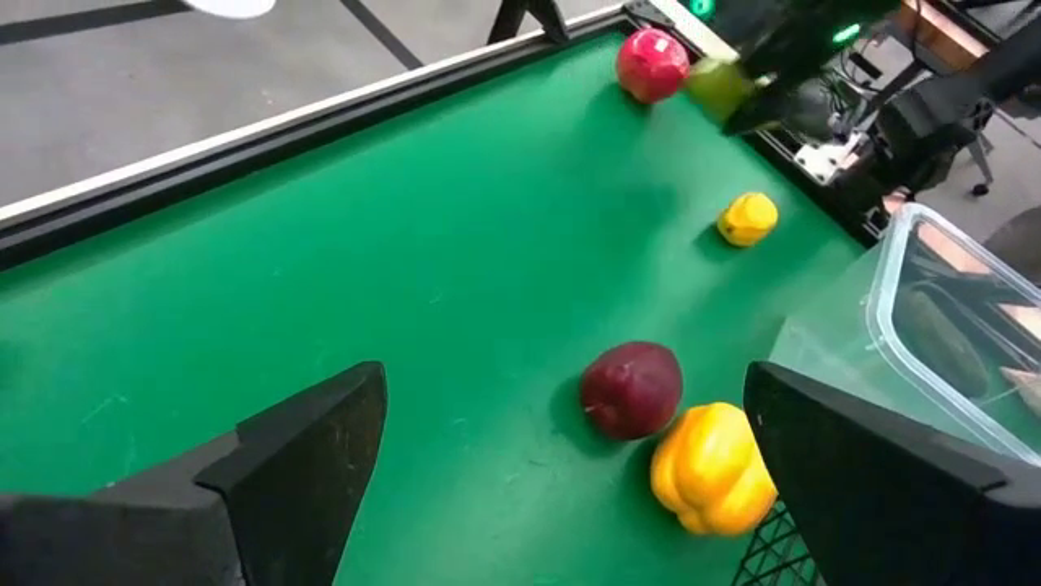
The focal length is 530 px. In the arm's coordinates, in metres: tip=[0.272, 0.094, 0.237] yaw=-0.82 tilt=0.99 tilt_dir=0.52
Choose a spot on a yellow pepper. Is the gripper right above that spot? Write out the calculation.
Yellow pepper: pixel (711, 469)
Going straight down, the gripper lands at: (403, 559)
Gap right in the picture ≈ 0.174 m
Gap up in the picture ≈ 0.051 m
Picture right, in the arm's axes = (cos(yaw), sin(yaw)) = (cos(-0.82), sin(-0.82)) = (0.682, -0.731)
Picture up, in the arm's axes = (-sin(yaw), cos(yaw)) = (0.731, 0.682)
Move = gap right · picture right + gap up · picture up = 0.174 · (0.682, -0.731) + 0.051 · (0.731, 0.682) = (0.156, -0.092) m
Goal = tip + move = (0.272, 0.094) + (0.156, -0.092) = (0.428, 0.002) m
Distance to move = √(0.156² + (-0.092)²) = 0.181 m
Lined up (within 0.02 m)? 0.181 ≥ 0.02, so no
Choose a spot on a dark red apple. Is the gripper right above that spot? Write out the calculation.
Dark red apple: pixel (631, 388)
Going straight down, the gripper lands at: (403, 559)
Gap right in the picture ≈ 0.127 m
Gap up in the picture ≈ 0.101 m
Picture right, in the arm's axes = (cos(yaw), sin(yaw)) = (cos(-0.82), sin(-0.82)) = (0.682, -0.731)
Picture up, in the arm's axes = (-sin(yaw), cos(yaw)) = (0.731, 0.682)
Move = gap right · picture right + gap up · picture up = 0.127 · (0.682, -0.731) + 0.101 · (0.731, 0.682) = (0.160, -0.024) m
Goal = tip + move = (0.272, 0.094) + (0.160, -0.024) = (0.432, 0.070) m
Distance to move = √(0.160² + (-0.024)²) = 0.162 m
Lined up (within 0.02 m)? 0.162 ≥ 0.02, so no
